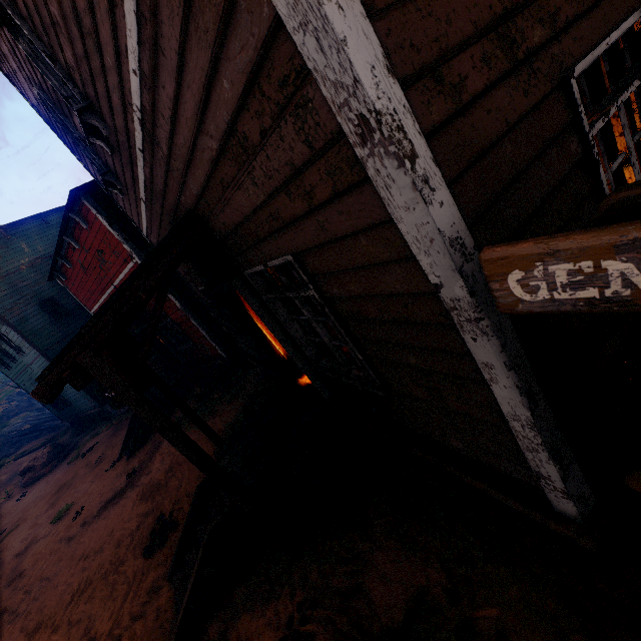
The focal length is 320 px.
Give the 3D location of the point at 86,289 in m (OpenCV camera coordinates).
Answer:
(-9.68, -1.26, 13.27)

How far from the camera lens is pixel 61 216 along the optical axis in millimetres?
19016

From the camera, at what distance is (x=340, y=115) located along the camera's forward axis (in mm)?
1273

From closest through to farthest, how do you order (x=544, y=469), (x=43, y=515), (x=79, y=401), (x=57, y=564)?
(x=544, y=469) → (x=57, y=564) → (x=43, y=515) → (x=79, y=401)

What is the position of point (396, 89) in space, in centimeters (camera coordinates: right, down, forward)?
(28, -86, 120)

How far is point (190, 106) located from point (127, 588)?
7744 millimetres

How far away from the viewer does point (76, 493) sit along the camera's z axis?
1146cm

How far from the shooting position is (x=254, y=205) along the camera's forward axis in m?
2.39

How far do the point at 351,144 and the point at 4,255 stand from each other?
22.5 meters

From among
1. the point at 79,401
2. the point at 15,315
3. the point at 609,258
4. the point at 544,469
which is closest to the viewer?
the point at 609,258

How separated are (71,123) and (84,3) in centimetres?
397

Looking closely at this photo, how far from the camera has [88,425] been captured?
21.3m

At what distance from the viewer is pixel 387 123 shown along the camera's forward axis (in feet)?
3.89

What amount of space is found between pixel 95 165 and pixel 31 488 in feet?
62.1

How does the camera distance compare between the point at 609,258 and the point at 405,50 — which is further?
the point at 405,50

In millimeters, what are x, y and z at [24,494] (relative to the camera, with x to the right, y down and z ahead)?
(-14948, 8777, 16188)

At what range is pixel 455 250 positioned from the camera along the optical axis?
54.4 inches

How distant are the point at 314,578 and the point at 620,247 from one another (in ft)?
15.2

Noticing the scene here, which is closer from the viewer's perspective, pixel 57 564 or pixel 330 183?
pixel 330 183

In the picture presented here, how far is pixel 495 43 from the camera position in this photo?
1.50 metres

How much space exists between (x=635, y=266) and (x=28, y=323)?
2222cm

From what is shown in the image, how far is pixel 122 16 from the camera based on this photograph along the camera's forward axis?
1.97 m

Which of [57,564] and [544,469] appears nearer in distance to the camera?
[544,469]
